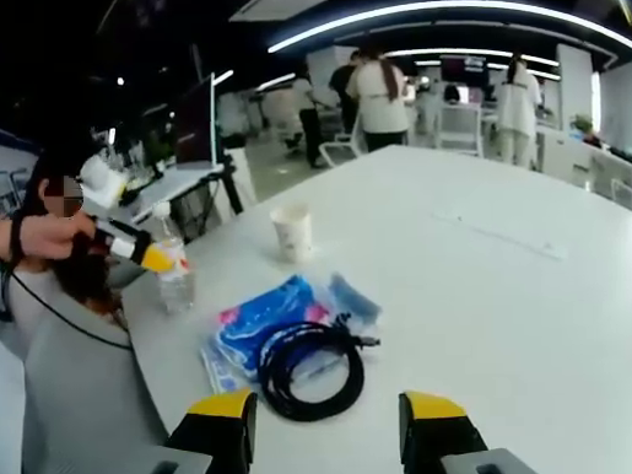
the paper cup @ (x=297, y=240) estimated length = 9.7 centimetres
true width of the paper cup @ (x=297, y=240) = 5.7 centimetres
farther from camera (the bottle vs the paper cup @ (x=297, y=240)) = the paper cup
